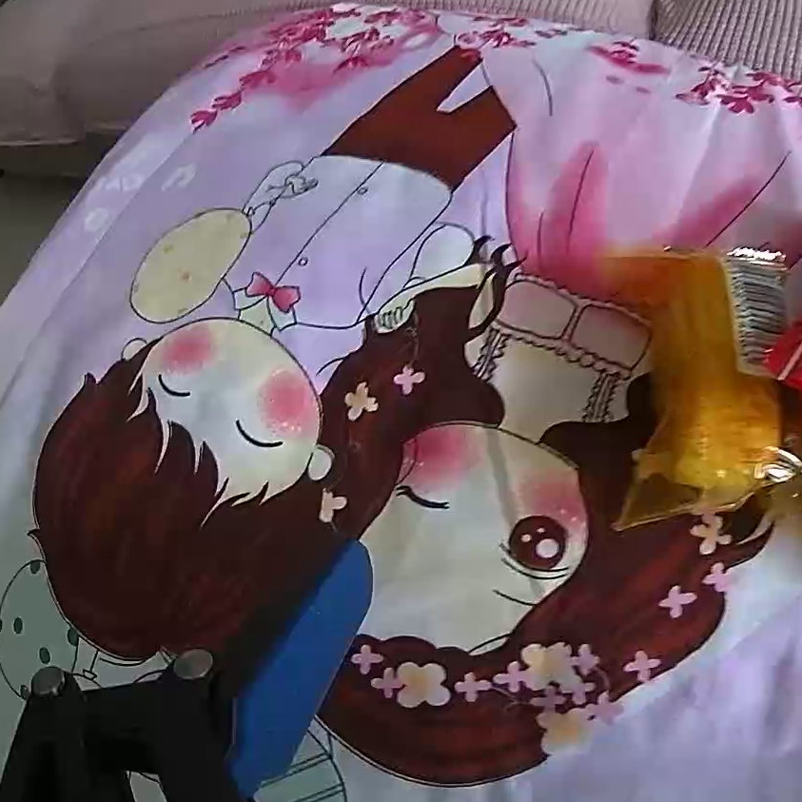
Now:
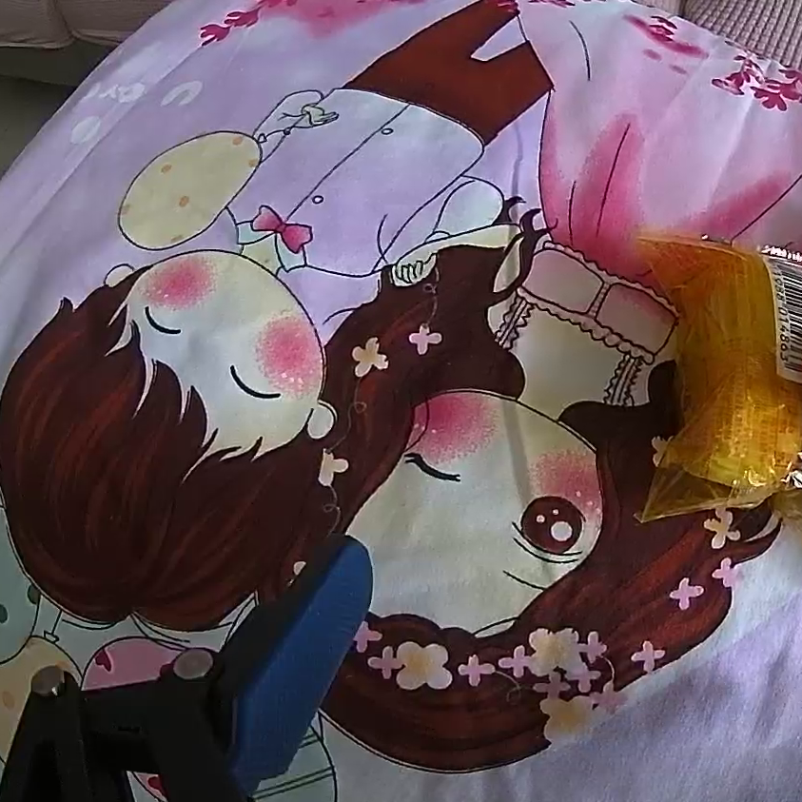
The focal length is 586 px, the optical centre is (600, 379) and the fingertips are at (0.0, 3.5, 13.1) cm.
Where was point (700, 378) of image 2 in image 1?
[667, 385]
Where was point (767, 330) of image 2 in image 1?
[725, 329]
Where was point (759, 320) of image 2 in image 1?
[717, 320]
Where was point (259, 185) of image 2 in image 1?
[250, 254]
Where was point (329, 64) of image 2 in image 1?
[308, 134]
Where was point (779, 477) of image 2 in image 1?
[753, 473]
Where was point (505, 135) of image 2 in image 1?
[471, 179]
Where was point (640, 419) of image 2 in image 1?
[620, 433]
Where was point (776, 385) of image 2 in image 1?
[740, 382]
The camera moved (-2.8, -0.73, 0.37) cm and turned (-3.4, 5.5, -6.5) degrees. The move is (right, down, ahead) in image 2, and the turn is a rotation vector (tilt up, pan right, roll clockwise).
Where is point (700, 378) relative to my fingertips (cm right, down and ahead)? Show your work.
Same point in image 1: (667, 385)
Lens distortion: small
Without the rotation = (667, 385) rotated by (3.4, -5.5, 6.5) degrees = (611, 355)
Shift in x = 611 - 700 = -89 px
Pixels from centre = 611 - 600 = 11 px
Depth = (focal length * move right - pixels from centre * move ahead) / shift = (586 * (-2.8) - 11 * 0.37) / (-89) = (-1640.8 - 4.07) / (-89) = -1644.87 / (-89) = 18.5 cm
Right of the camera = (x - centre x) * depth / focal length = (700 - 600) * 18.5 / 586 = 3.2 cm
Down from the camera = (y - centre y) * depth / focal length = (378 - 379) * 18.5 / 586 = 0.0 cm
From the fingertips = (right, down, depth) - fingertips = (3.2, 0.0, 18.5) - (0.0, 3.5, 13.1) = (3.2, -3.5, 5.4) cm
Would the fingertips close on that exact spot? no
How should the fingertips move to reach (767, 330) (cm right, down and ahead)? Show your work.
Same point in image 1: (725, 329)
Lens distortion: small
Without the rotation = (725, 329) rotated by (3.4, -5.5, 6.5) degrees = (675, 306)
Shift in x = 675 - 767 = -92 px
Pixels from centre = 675 - 600 = 75 px
Depth = (focal length * move right - pixels from centre * move ahead) / shift = (586 * (-2.8) - 75 * 0.37) / (-92) = (-1640.8 - 27.75) / (-92) = -1668.55 / (-92) = 18.1 cm
Right of the camera = (x - centre x) * depth / focal length = (767 - 600) * 18.1 / 586 = 5.2 cm
Down from the camera = (y - centre y) * depth / focal length = (330 - 379) * 18.1 / 586 = -1.5 cm
From the fingertips = (right, down, depth) - fingertips = (5.2, -1.5, 18.1) - (0.0, 3.5, 13.1) = (5.2, -5.0, 5.0) cm
Would the fingertips close on that exact spot? no
